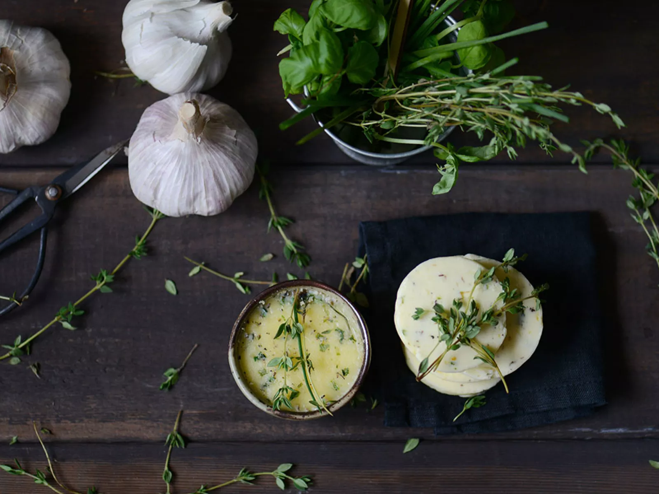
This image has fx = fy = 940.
The ceramic bowl seen at [235, 356] appears at a camera distance of 428 millimetres.
Judging by eye, the folded black cloth is 457 millimetres from the camera.
The perforated metal bowl seen at [397, 149] is at a depth of 435 millimetres.
The estimated distance from the folded black cloth seen at [563, 313] to the ceramic bowl seen at [235, 356] is 160 millimetres.
The actual distance between the point at [186, 282] and the yellow butter in bowl seen at [295, 339] is close to 69 millimetres.
The yellow butter in bowl seen at [295, 339] sits 430 millimetres from the camera.
